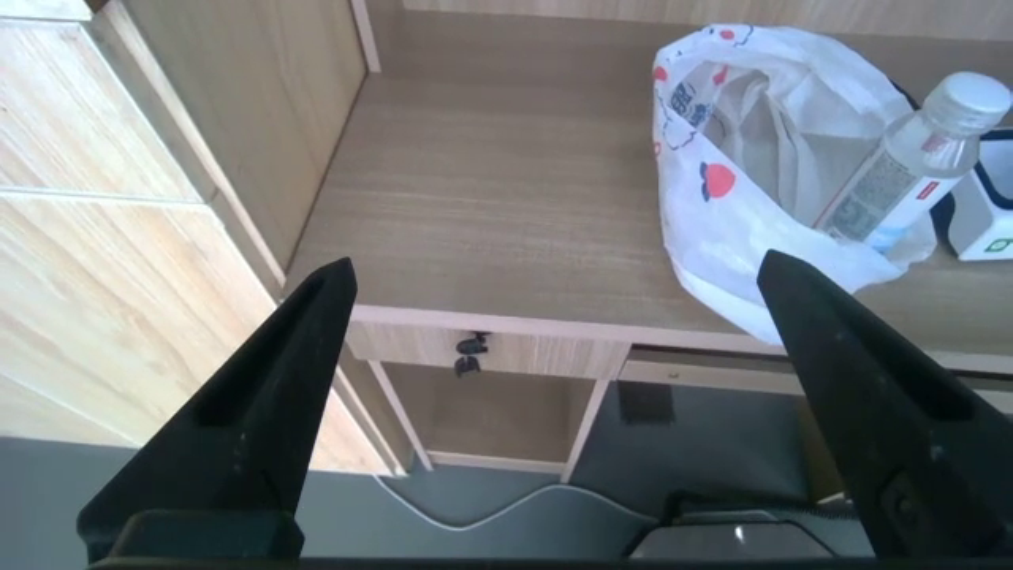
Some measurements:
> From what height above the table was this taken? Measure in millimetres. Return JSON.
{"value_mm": 386}
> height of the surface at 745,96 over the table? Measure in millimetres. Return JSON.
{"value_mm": 20}
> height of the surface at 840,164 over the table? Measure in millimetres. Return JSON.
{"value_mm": 18}
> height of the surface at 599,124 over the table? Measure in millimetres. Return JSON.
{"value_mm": 0}
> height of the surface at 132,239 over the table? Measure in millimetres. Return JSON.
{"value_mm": 60}
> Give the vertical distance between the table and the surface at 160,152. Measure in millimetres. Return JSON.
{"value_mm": 157}
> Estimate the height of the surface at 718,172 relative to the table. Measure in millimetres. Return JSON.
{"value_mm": 103}
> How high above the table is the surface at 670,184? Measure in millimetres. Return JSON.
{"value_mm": 76}
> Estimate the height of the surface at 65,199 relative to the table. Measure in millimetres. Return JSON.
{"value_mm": 102}
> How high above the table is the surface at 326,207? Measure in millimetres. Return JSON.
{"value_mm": 0}
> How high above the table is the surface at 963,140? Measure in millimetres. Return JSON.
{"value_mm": 171}
